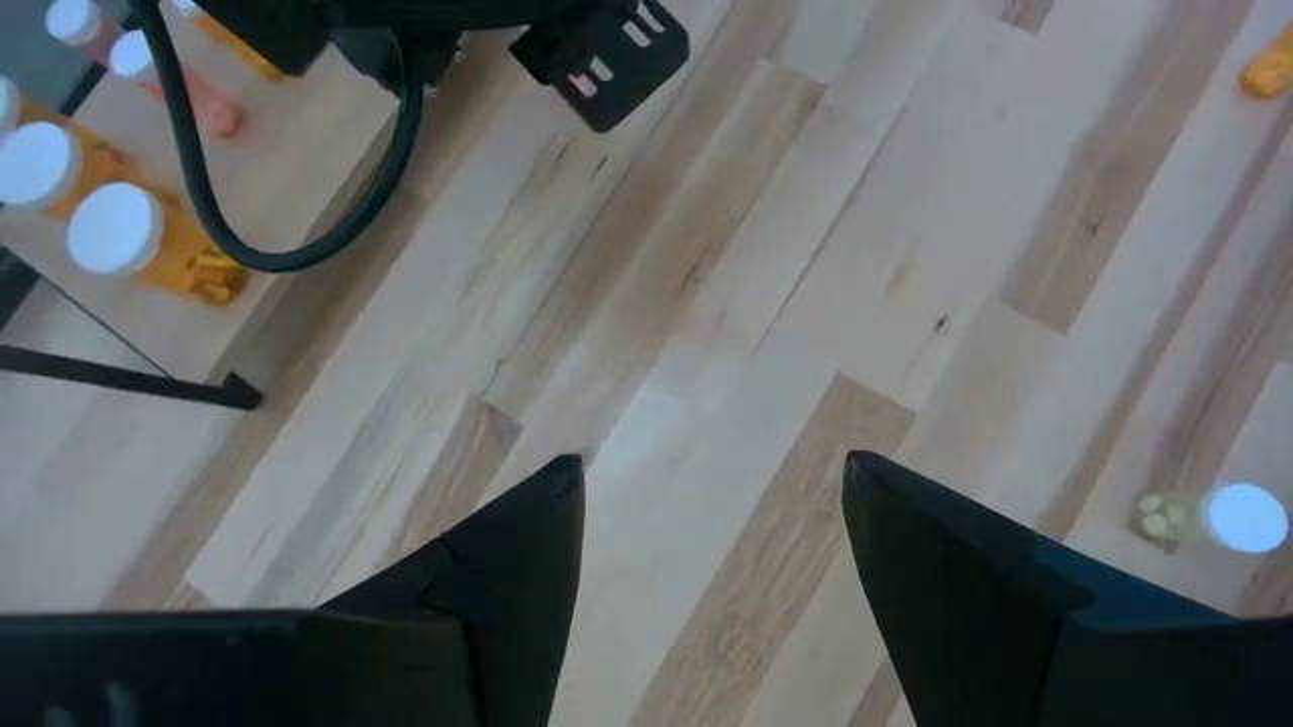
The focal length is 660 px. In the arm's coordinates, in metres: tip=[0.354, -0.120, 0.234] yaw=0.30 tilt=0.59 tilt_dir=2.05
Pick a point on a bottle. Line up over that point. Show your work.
Bottle: at (217, 112)
Spot straight below the gripper: (730, 511)
Offset right in the picture ~ -0.287 m
Offset up in the picture ~ 0.228 m
Picture right, in the arm's axes = (cos(yaw), sin(yaw)) = (cos(0.30), sin(0.30)) = (0.955, 0.296)
Picture up, in the arm's axes = (-sin(yaw), cos(yaw)) = (-0.296, 0.955)
Move = offset right * picture right + offset up * picture up = -0.287 * (0.955, 0.296) + 0.228 * (-0.296, 0.955) = (-0.342, 0.133) m
New position = tip + move = (0.354, -0.120) + (-0.342, 0.133) = (0.012, 0.013) m
Length of the move = sqrt((-0.342)**2 + 0.133**2) = 0.367 m
Lined up to begin with (within 0.02 m)? 0.367 >= 0.02, so no
